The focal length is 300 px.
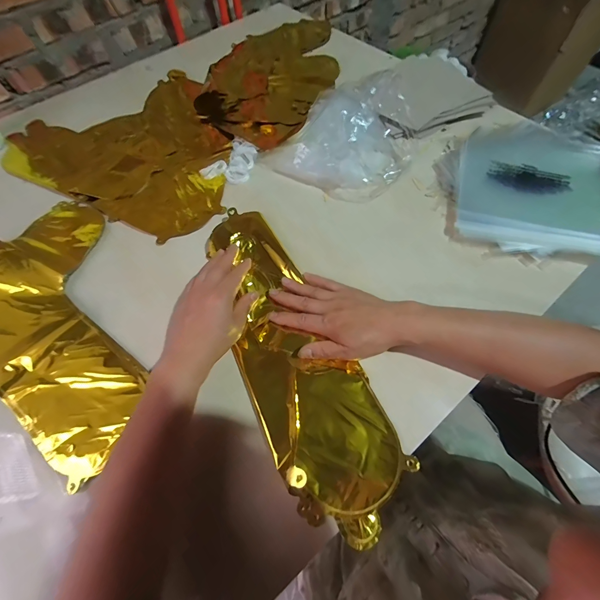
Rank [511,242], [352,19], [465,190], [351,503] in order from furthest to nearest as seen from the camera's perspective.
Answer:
[352,19]
[465,190]
[511,242]
[351,503]

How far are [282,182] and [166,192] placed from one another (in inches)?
7.92

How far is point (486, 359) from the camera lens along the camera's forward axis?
0.319 metres

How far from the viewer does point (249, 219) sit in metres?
0.459

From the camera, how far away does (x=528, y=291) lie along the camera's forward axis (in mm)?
389

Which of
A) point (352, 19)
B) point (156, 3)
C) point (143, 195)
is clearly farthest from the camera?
point (352, 19)

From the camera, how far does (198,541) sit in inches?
11.19

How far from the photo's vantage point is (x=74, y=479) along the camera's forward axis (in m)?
0.315

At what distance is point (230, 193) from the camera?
0.500 meters

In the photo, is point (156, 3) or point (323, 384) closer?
point (323, 384)

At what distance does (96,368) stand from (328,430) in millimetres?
292

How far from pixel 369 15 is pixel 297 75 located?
0.822 meters

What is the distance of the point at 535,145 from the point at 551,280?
0.848 ft

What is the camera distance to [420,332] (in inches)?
12.91

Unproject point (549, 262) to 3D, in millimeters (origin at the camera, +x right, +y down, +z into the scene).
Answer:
(343, -51, 407)

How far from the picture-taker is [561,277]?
15.79 inches

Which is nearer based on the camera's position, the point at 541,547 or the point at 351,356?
the point at 541,547

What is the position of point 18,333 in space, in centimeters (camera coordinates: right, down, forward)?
(-37.5, 4.4, 39.5)

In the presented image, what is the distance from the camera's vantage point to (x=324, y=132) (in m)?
0.496

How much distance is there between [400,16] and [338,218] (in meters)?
1.404

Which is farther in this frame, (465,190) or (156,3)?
(156,3)

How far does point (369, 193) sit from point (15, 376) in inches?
21.67

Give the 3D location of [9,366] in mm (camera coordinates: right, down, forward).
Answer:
(-362, 83, 370)
